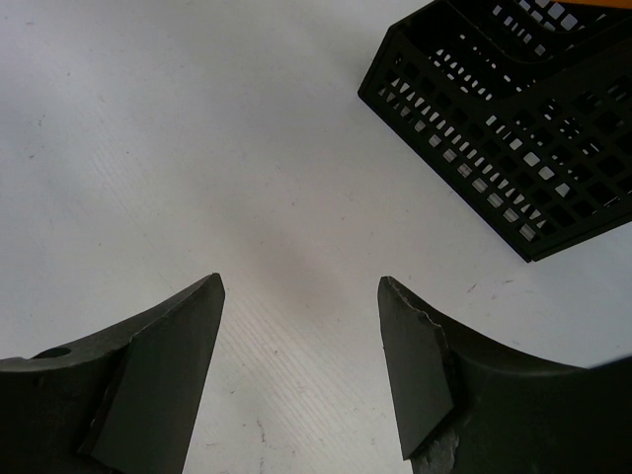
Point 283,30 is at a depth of 429mm.
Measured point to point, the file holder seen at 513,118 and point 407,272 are 157mm apart.
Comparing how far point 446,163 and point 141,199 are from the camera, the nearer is point 141,199.
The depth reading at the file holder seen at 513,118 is 318mm.
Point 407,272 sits 356mm from the camera.
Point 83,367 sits 63mm from the camera.
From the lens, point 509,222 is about 383mm away.
